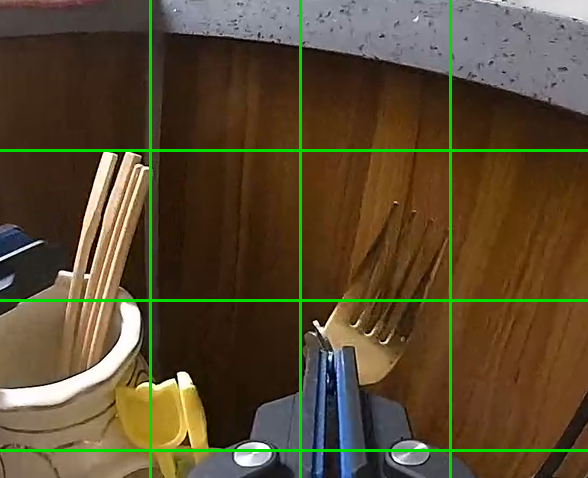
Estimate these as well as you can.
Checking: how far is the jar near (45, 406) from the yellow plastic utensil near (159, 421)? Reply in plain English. From the jar near (45, 406) to the yellow plastic utensil near (159, 421) it is 4.0cm.
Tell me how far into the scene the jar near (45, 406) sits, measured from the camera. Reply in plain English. The distance from the camera to the jar near (45, 406) comes out to 12.5cm.
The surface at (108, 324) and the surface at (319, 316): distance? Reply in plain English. Straight-line distance, the surface at (108, 324) to the surface at (319, 316): 21.0cm.
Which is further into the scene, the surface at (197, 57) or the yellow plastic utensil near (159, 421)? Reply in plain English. Depth comparison of the surface at (197, 57) and the yellow plastic utensil near (159, 421): the farther is the surface at (197, 57).
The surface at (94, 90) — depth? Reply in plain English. The surface at (94, 90) has a depth from the camera of 39.5cm.
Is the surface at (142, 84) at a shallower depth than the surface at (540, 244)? No.
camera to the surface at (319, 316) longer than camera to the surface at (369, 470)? Yes.
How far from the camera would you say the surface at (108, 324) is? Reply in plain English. The camera sees the surface at (108, 324) at a depth of 17.6cm.
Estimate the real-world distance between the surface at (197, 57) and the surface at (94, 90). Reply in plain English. The vector from the surface at (197, 57) to the surface at (94, 90) has a length of 10.4cm.
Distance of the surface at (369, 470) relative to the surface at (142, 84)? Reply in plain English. The distance from the surface at (142, 84) to the surface at (369, 470) is 43.8cm.
